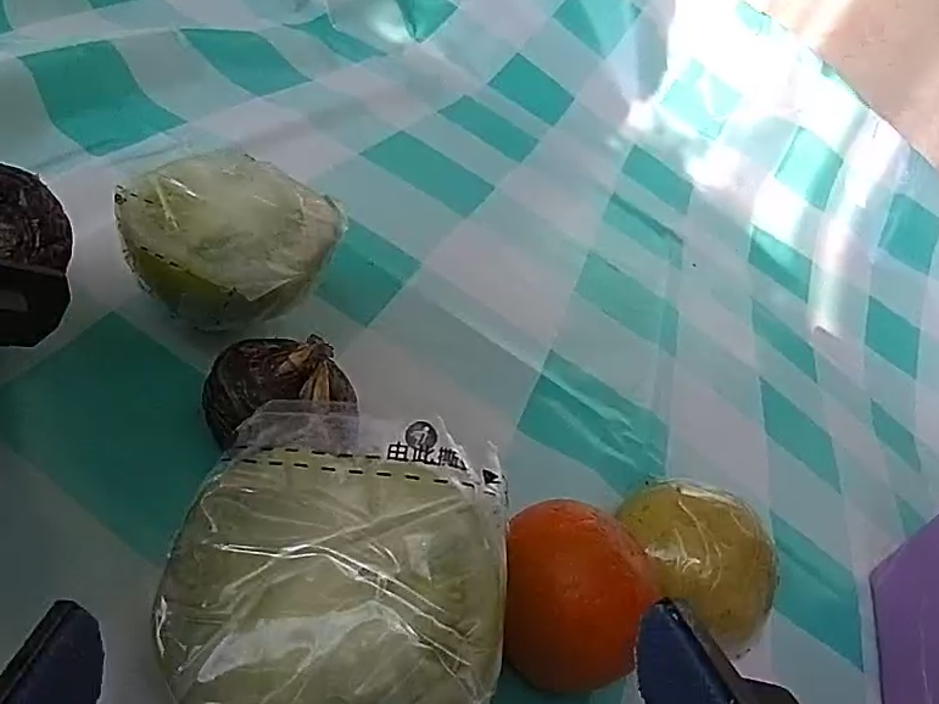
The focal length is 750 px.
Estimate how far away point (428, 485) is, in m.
0.131
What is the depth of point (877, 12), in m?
0.805
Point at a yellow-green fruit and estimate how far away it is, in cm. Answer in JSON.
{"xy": [714, 557], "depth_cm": 19.4}
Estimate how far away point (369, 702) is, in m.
0.111
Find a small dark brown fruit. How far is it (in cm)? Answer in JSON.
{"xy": [253, 375], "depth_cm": 17.2}
